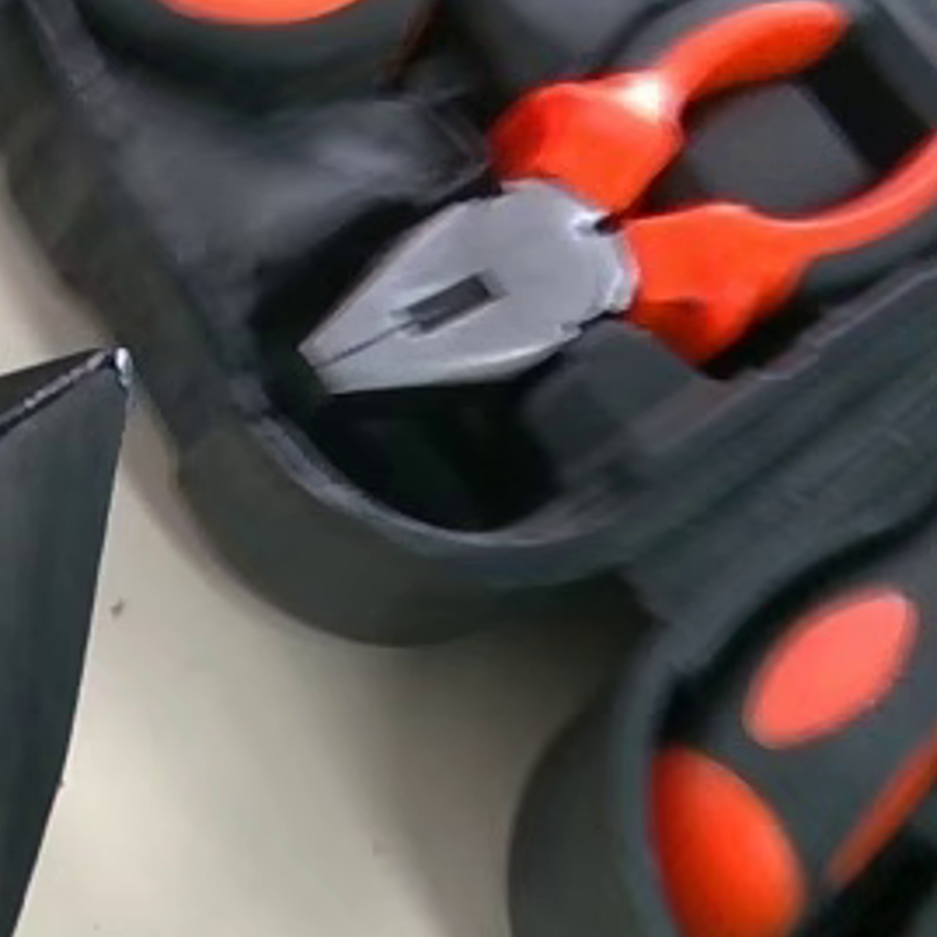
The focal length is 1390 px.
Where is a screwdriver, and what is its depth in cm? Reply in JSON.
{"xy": [799, 757], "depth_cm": 14.0}
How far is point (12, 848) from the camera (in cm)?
7.7
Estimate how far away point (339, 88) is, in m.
0.16
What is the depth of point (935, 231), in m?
0.21
